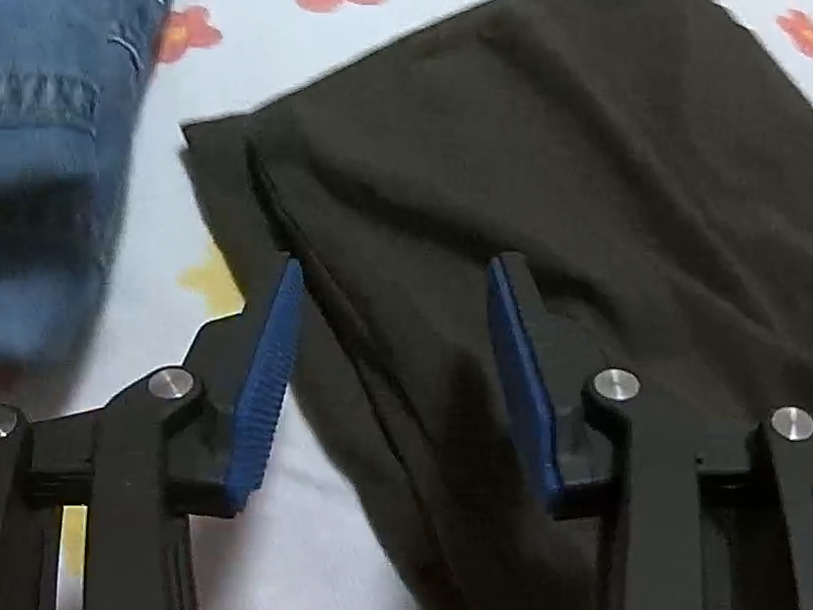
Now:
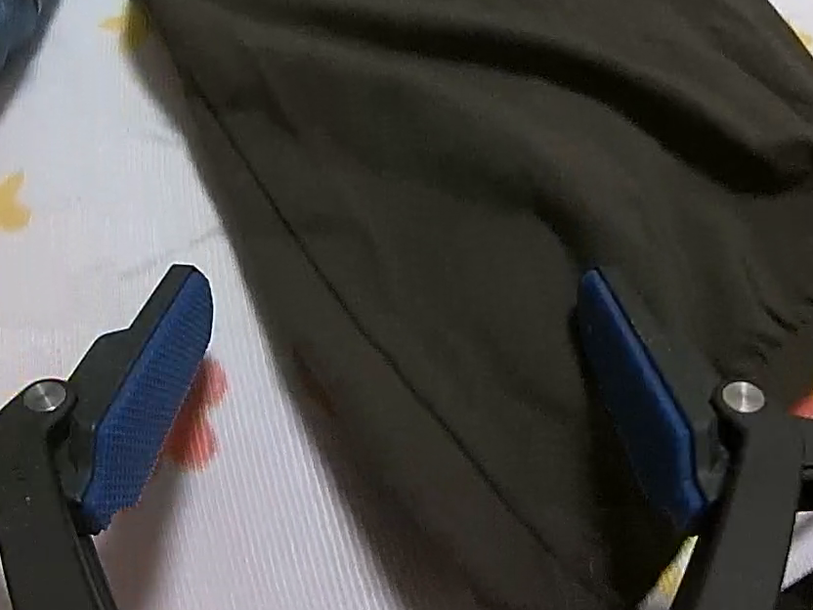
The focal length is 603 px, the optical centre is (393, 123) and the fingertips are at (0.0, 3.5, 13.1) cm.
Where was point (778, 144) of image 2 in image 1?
out of view
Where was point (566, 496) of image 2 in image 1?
out of view
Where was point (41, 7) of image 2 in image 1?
[106, 260]
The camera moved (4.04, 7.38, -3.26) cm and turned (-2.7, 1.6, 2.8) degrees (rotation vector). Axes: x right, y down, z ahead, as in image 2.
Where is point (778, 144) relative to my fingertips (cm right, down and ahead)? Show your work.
Match in image 1: out of view, so can't triangulate
Estimated depth ≈ 15.2 cm
Right of the camera ≈ 11.4 cm
Down from the camera ≈ 0.6 cm
From the fingertips = (right, down, depth) - fingertips = (11.4, 0.6, 15.2) - (0.0, 3.5, 13.1) = (11.4, -2.9, 2.1) cm
Is that point where the fingertips would close? no
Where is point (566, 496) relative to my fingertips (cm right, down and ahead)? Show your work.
Match in image 1: out of view, so can't triangulate
Estimated depth ≈ 10.0 cm
Right of the camera ≈ 3.4 cm
Down from the camera ≈ 7.4 cm
From the fingertips = (right, down, depth) - fingertips = (3.4, 7.4, 10.0) - (0.0, 3.5, 13.1) = (3.4, 3.9, -3.1) cm
Is that point where the fingertips would close? no
